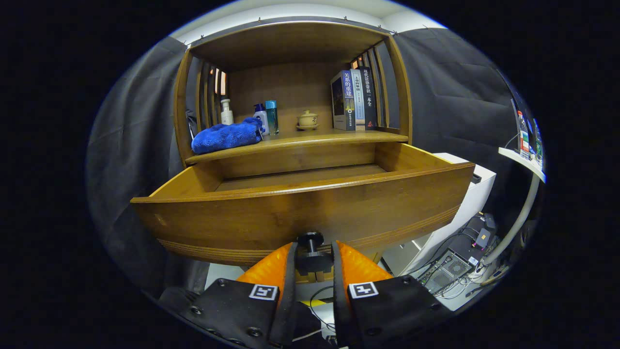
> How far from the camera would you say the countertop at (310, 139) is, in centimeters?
33.5
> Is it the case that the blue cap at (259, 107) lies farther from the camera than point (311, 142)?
Yes.
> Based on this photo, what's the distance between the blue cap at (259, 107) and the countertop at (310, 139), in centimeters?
33.6
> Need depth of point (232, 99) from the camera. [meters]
0.540
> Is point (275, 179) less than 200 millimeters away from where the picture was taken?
No.
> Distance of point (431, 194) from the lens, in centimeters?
15.6
